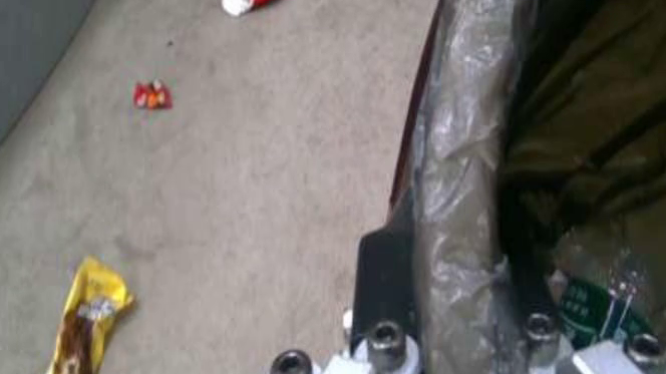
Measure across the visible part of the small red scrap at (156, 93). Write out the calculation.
True span ≈ 6.9 cm
Edge pixels: (133, 95), (170, 93)
Span in pixels = √((170 - 133)² + (95 - 93)²) = 37 px
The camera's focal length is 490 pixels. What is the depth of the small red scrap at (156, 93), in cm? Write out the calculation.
Distance = focal length × true span / span in pixels = 490 × 6.9 / 37 = 91.4 cm
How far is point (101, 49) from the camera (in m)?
0.985
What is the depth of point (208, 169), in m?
0.776
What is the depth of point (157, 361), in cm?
59.9
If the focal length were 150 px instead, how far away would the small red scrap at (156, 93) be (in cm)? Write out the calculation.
Distance = focal length × true span / span in pixels = 150 × 6.9 / 37 = 28.0 cm
